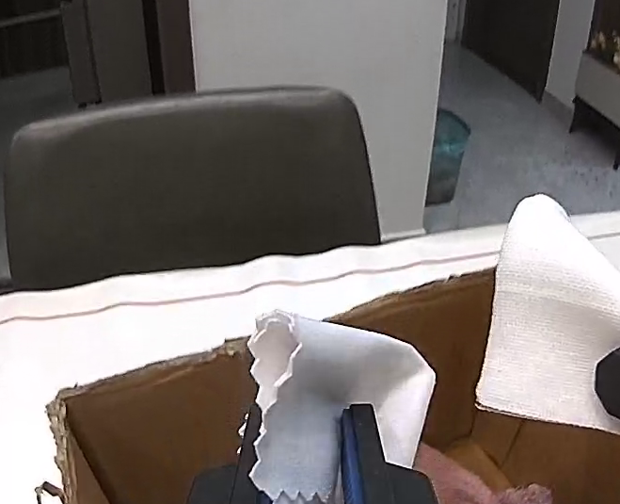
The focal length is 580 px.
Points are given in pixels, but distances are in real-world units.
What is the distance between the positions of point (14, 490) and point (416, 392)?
31.8 centimetres

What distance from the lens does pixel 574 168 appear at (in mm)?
2186

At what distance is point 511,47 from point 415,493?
10.580 feet

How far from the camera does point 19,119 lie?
252.5 cm

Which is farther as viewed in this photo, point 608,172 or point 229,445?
point 608,172

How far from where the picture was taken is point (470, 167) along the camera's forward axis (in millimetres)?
2154

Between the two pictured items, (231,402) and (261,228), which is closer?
(231,402)

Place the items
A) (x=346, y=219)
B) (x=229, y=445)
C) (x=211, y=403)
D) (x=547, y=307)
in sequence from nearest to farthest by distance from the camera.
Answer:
(x=547, y=307) → (x=211, y=403) → (x=229, y=445) → (x=346, y=219)

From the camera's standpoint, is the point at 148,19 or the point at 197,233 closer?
the point at 197,233

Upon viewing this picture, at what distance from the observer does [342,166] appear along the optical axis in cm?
57.7

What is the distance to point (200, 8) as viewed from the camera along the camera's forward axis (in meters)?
1.14

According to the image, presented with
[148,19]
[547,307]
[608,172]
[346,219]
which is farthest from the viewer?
[608,172]

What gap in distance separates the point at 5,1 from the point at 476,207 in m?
2.58

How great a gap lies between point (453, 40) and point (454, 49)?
0.12 meters

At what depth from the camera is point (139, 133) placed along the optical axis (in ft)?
1.76

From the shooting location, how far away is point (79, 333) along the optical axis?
0.44 metres

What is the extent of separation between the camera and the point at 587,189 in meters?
2.06

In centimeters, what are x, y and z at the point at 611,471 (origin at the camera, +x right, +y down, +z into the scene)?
(14.8, 10.6, 24.1)

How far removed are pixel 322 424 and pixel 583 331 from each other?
80mm

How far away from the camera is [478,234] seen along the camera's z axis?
54.8cm

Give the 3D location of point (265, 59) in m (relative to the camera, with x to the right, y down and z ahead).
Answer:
(-0.099, -0.431, 1.249)

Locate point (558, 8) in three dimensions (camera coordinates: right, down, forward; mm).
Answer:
(1178, -1170, 2405)

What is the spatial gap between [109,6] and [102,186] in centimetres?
93.7
